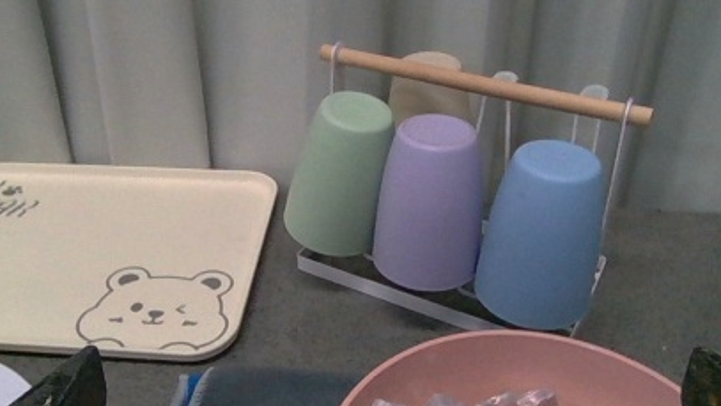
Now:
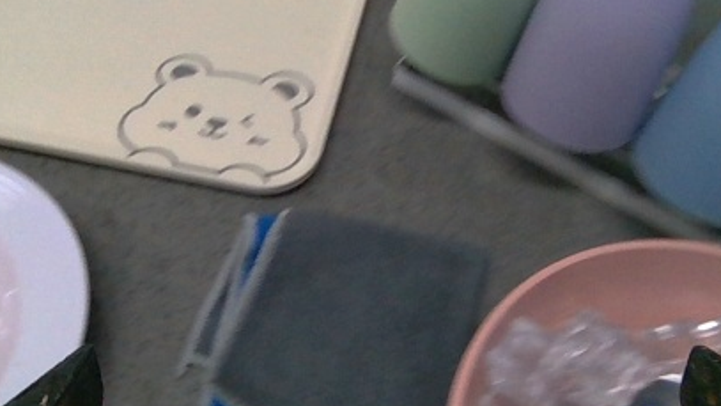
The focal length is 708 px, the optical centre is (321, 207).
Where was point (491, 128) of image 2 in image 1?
[376, 290]
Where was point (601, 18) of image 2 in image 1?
[419, 190]
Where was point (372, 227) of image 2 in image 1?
[282, 372]
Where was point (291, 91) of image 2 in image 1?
[216, 283]
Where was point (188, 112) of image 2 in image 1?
[133, 308]
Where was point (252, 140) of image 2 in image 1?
[185, 323]
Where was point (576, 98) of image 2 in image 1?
[420, 251]
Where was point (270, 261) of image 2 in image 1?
[200, 405]
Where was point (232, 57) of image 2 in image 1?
[168, 264]
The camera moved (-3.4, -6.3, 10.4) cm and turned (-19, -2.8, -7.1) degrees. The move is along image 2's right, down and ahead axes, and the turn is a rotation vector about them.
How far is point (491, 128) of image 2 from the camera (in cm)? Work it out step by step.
Same point in image 1: (376, 290)
Lens distortion: small
Without the rotation = (376, 290) rotated by (19, 2.8, 7.1) degrees = (416, 61)
Parallax in x = 416 - 491 = -75 px
Pixels from centre = 416 - 321 = 95 px
Depth = (focal length * move right - pixels from centre * move ahead) / parallax = (708 * (-3.4) - 95 * 10.4) / (-75) = (-2407.2 - 988) / (-75) = -3395.2 / (-75) = 45.3 cm
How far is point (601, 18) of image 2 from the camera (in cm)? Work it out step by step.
Same point in image 1: (419, 190)
Lens distortion: small
Without the rotation = (419, 190) rotated by (19, 2.8, 7.1) degrees = (479, -41)
Parallax in x = 479 - 601 = -122 px
Pixels from centre = 479 - 321 = 158 px
Depth = (focal length * move right - pixels from centre * move ahead) / parallax = (708 * (-3.4) - 158 * 10.4) / (-122) = (-2407.2 - 1643.2) / (-122) = -4050.4 / (-122) = 33.2 cm
